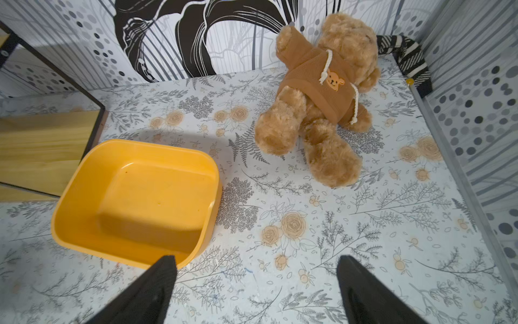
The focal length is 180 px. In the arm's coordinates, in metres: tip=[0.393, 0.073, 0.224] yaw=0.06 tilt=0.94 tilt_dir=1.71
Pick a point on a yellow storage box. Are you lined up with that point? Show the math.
Yellow storage box: pixel (134, 201)
Going straight down, the gripper lands at: (270, 262)
Error right in the image ~ -0.250 m
Error up in the image ~ 0.090 m
Image right, in the arm's axes = (cos(yaw), sin(yaw)) = (cos(0.06), sin(0.06)) = (0.998, 0.060)
Image up, in the arm's axes = (-sin(yaw), cos(yaw)) = (-0.060, 0.998)
Move = error right * image right + error up * image up = -0.250 * (0.998, 0.060) + 0.090 * (-0.060, 0.998) = (-0.255, 0.075) m
Target = tip + move = (0.393, 0.073) + (-0.255, 0.075) = (0.138, 0.148) m
Length of the move = sqrt((-0.255)**2 + 0.075**2) = 0.266 m
Lined up (within 0.02 m)? 0.266 >= 0.02, so no
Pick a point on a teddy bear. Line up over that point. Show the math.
Teddy bear: pixel (323, 107)
Going straight down, the gripper lands at: (270, 262)
Error right in the image ~ 0.090 m
Error up in the image ~ 0.204 m
Image right, in the arm's axes = (cos(yaw), sin(yaw)) = (cos(0.06), sin(0.06)) = (0.998, 0.060)
Image up, in the arm's axes = (-sin(yaw), cos(yaw)) = (-0.060, 0.998)
Move = error right * image right + error up * image up = 0.090 * (0.998, 0.060) + 0.204 * (-0.060, 0.998) = (0.078, 0.209) m
Target = tip + move = (0.393, 0.073) + (0.078, 0.209) = (0.471, 0.282) m
Length of the move = sqrt(0.078**2 + 0.209**2) = 0.223 m
Already lined up (within 0.02 m)? 0.223 >= 0.02, so no
